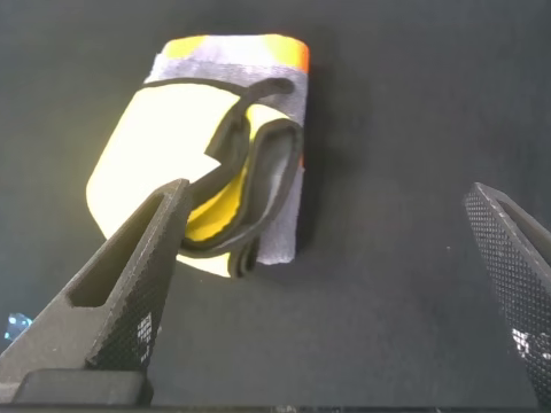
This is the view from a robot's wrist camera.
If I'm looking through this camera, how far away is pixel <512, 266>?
Its depth is about 0.093 m.

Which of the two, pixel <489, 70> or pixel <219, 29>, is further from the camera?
Pixel <219, 29> sits farther back.

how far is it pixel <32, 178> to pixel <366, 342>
I get 0.430 m.

